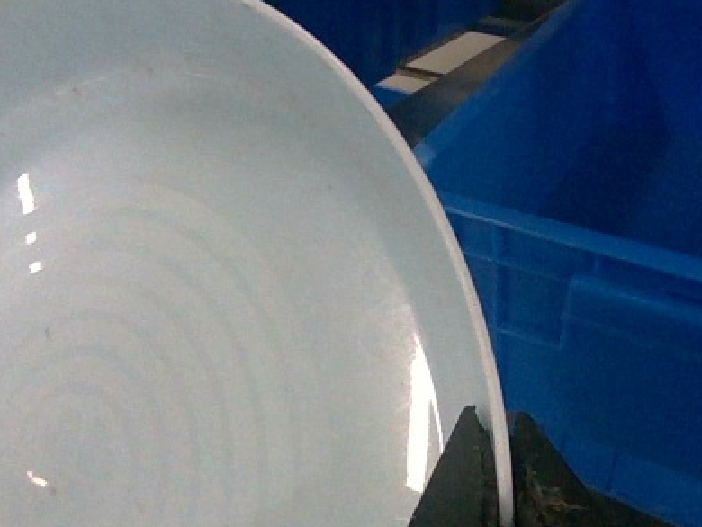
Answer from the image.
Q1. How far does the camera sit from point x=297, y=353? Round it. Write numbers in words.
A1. Twelve centimetres

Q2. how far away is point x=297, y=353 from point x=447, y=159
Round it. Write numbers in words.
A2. Thirty centimetres

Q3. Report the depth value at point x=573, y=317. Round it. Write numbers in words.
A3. Thirty-four centimetres

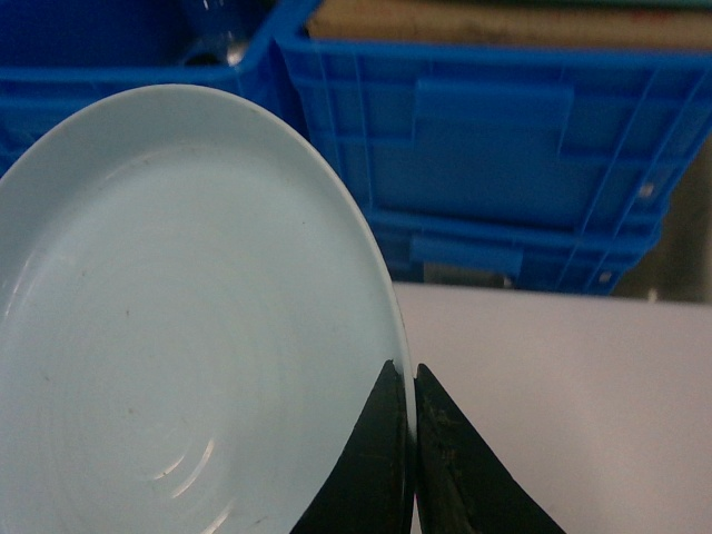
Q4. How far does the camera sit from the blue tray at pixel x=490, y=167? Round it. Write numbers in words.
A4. Thirty-five centimetres

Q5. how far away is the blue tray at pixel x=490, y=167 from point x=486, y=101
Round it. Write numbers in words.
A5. Six centimetres

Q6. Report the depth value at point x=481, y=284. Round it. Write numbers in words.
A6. Forty-five centimetres

